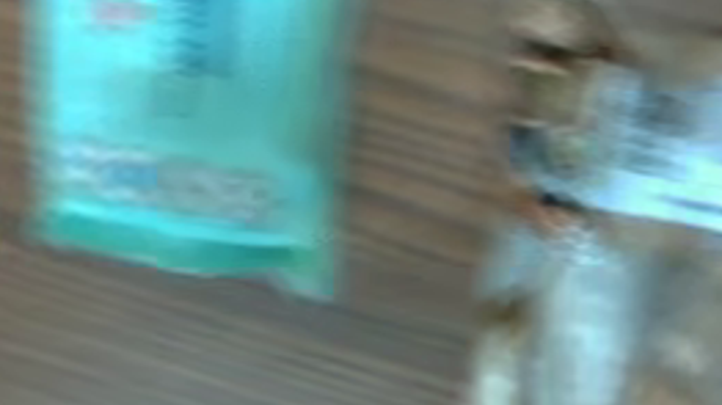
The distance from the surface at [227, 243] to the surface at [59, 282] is 59 mm.
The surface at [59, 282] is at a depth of 250 mm.
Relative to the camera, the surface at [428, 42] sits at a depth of 227 mm.
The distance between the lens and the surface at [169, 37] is 204 mm.
